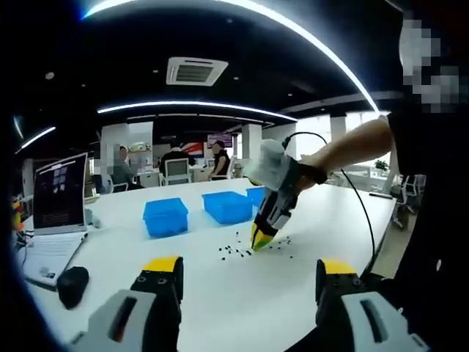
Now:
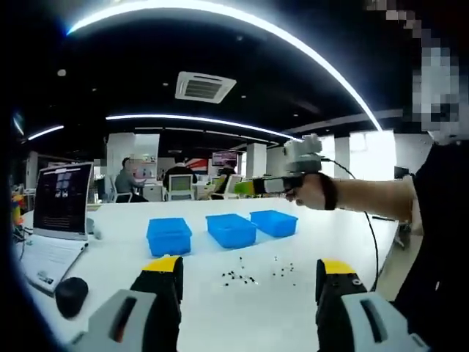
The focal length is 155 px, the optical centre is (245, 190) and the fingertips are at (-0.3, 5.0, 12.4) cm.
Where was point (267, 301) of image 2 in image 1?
[265, 275]
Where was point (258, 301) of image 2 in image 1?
[255, 276]
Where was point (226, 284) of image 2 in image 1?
[223, 259]
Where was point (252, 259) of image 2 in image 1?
[249, 234]
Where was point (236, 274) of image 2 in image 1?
[233, 248]
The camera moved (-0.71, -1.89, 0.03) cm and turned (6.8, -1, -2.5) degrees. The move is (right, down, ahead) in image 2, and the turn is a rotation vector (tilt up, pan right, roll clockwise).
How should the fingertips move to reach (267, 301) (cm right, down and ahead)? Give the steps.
In image 1: (265, 275)
Lens distortion: too large to triangulate
Depth: about 20.2 cm
Right of the camera: about 3.6 cm
Down from the camera: about 18.0 cm
Offset = (right, down, depth) - fingertips = (3.6, 18.0, 20.2) - (-0.3, 5.0, 12.4) = (3.9, 13.0, 7.8) cm
Is that point where the fingertips would close? no
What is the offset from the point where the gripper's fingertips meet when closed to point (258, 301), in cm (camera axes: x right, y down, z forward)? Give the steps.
In image 1: (255, 276)
Lens distortion: too large to triangulate
Depth: about 20.5 cm
Right of the camera: about 2.1 cm
Down from the camera: about 18.0 cm
Offset = (right, down, depth) - fingertips = (2.1, 18.0, 20.5) - (-0.3, 5.0, 12.4) = (2.4, 13.0, 8.1) cm
Is that point where the fingertips would close? no
